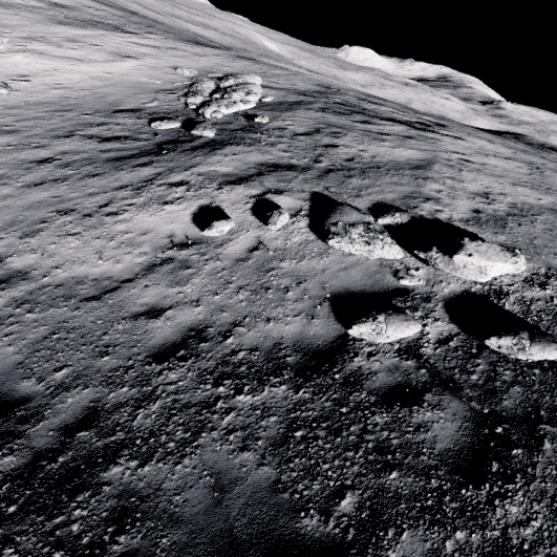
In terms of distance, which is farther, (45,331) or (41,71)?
(41,71)

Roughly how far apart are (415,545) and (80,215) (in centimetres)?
894

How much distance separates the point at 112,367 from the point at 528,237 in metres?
9.04

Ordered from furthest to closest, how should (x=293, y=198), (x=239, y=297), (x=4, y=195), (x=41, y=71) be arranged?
(x=41, y=71) → (x=4, y=195) → (x=293, y=198) → (x=239, y=297)

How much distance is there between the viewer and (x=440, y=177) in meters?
10.0

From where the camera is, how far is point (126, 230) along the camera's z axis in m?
7.75

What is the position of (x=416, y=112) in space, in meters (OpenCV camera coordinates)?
(10.22, -12.21, 24.31)

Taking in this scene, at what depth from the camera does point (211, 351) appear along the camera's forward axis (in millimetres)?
5177

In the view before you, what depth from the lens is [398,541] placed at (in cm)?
318

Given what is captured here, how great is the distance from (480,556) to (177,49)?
90.2 feet

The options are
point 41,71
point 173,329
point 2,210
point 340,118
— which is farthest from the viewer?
point 41,71

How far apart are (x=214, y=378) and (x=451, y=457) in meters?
3.12

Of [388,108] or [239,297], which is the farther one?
[388,108]

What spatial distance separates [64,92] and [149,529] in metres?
17.9

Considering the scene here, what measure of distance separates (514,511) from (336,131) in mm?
11907

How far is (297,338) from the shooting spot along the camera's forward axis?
5.25 meters

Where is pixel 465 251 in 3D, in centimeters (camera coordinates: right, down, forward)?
(349, -51, 613)

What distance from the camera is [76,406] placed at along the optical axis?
15.1 feet

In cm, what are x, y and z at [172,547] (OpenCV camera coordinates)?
(-102, 259, 329)

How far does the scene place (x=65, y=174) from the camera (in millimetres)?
10007

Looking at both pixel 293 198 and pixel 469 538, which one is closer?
pixel 469 538

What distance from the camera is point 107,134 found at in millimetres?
12124

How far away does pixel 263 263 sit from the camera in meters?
6.73
